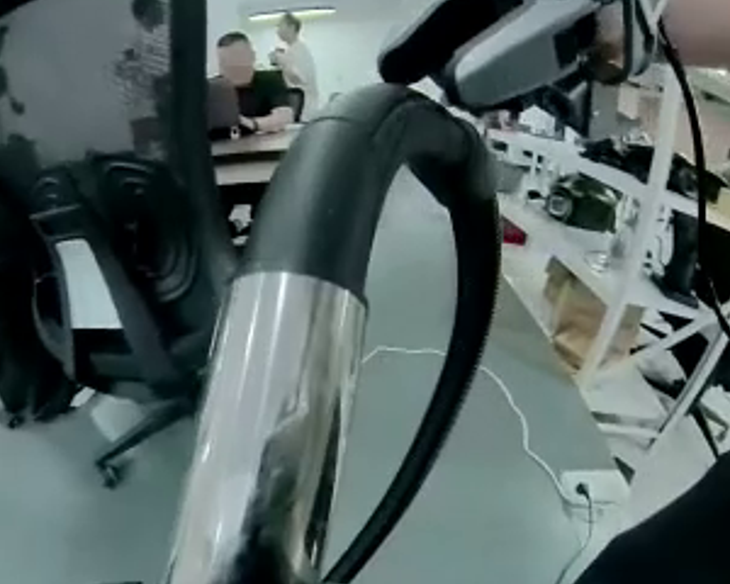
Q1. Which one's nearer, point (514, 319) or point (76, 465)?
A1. Point (76, 465)

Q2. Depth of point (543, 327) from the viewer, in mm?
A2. 1871 mm

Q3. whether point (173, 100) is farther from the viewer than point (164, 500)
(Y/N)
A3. N

